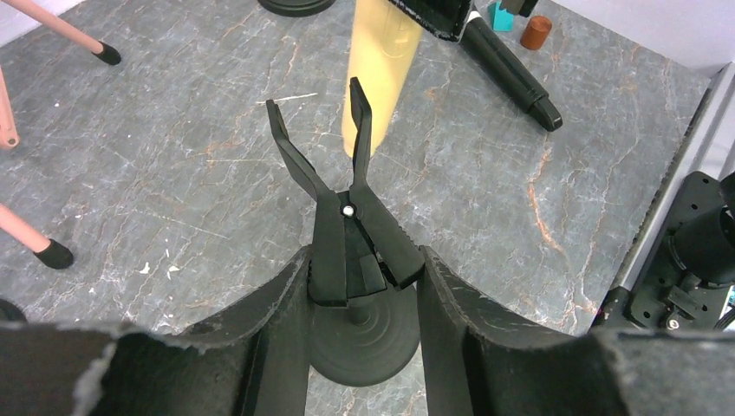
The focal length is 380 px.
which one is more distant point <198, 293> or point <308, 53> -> Point <308, 53>.
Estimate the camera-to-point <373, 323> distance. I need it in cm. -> 32.4 centimeters.
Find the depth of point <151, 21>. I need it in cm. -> 47.2 centimeters.
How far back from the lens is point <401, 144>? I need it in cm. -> 41.1 centimeters.
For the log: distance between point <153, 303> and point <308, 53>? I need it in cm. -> 32.7 centimeters.
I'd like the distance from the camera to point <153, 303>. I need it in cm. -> 32.6 centimeters.
